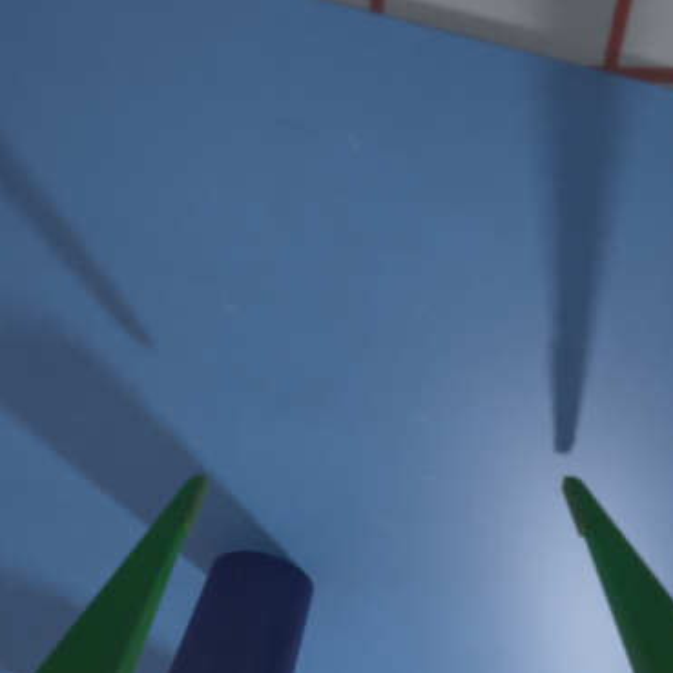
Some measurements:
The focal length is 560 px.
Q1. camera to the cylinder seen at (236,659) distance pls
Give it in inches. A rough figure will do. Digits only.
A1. 6

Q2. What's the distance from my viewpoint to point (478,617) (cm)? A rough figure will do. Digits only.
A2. 18

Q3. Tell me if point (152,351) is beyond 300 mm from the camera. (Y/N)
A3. N

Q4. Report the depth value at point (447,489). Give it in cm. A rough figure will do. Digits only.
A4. 15

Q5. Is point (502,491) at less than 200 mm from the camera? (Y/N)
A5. Y

